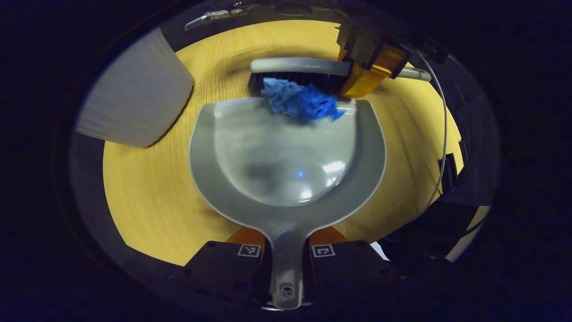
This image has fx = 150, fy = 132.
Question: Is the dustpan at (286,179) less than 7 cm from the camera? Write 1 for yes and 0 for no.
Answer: 0

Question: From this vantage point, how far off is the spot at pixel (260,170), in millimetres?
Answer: 152 mm

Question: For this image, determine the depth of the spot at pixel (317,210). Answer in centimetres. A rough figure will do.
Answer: 13 cm

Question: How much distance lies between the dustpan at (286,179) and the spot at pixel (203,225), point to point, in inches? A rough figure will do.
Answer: 5 in

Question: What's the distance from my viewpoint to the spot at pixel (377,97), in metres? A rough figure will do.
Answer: 0.17 m

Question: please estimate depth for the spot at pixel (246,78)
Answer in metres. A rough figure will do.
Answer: 0.18 m

